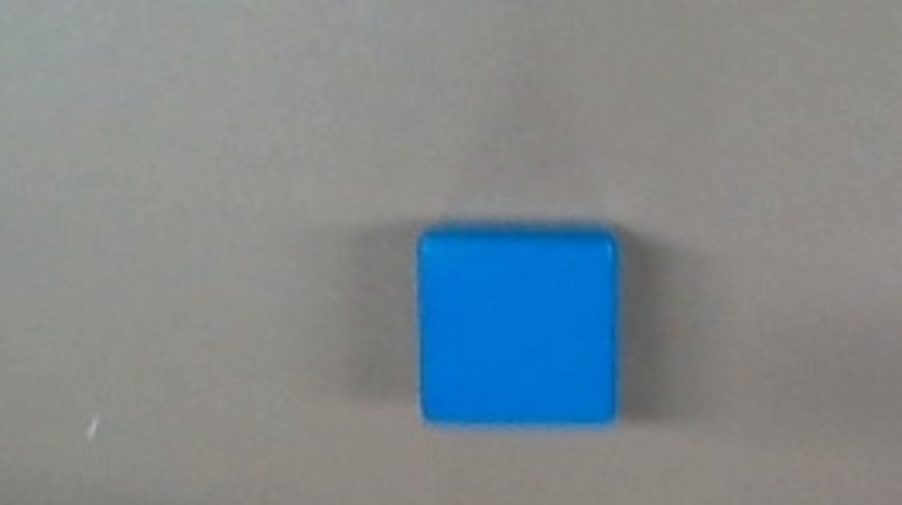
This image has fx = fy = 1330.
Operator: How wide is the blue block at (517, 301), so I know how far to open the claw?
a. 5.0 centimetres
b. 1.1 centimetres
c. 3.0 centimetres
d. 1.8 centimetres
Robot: a.
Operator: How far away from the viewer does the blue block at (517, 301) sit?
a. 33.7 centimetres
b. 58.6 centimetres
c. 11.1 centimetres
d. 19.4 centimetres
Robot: a.
